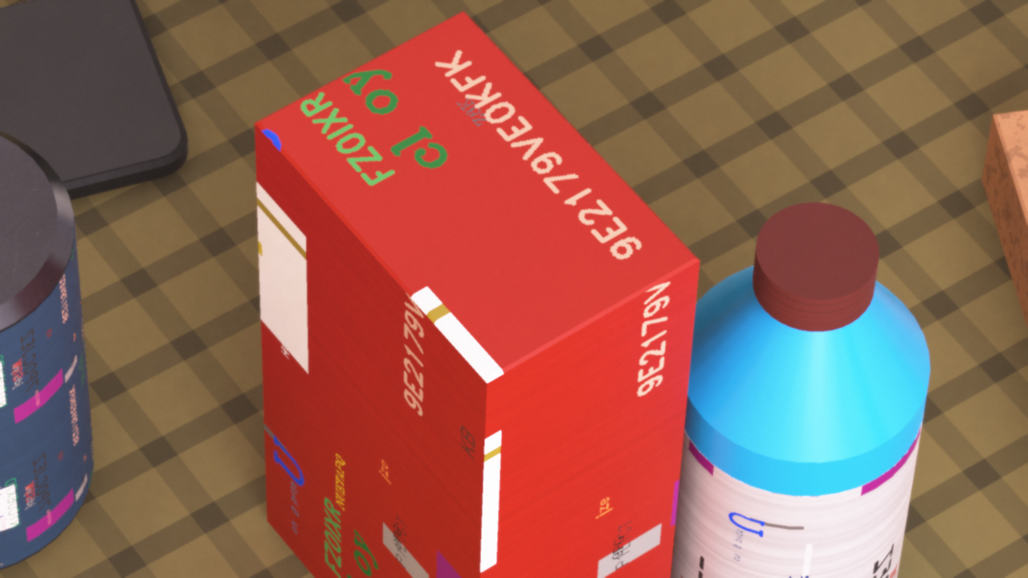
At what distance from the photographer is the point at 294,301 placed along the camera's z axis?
1.137m

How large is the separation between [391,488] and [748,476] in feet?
0.291

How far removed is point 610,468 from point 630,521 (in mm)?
31

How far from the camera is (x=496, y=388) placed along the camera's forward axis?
106.1 centimetres

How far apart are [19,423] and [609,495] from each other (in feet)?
0.515

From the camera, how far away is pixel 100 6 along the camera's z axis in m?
1.335

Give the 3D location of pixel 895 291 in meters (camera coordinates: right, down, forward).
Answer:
(0.107, 0.001, 1.289)

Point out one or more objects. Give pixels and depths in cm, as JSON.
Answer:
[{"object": "box", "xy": [464, 329], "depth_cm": 106.4}]

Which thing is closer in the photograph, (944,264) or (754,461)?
(754,461)

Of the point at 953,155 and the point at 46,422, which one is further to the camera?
the point at 953,155

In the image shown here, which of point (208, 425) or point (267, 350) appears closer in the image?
point (267, 350)

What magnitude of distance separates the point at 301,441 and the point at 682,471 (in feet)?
0.326

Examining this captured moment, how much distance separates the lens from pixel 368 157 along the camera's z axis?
1095 mm

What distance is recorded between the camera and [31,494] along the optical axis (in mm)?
1202

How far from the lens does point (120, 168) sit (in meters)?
1.299

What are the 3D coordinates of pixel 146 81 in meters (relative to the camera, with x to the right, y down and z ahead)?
(-0.106, -0.060, 1.318)

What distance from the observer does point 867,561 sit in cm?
117.4

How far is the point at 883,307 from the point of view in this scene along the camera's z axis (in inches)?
44.54
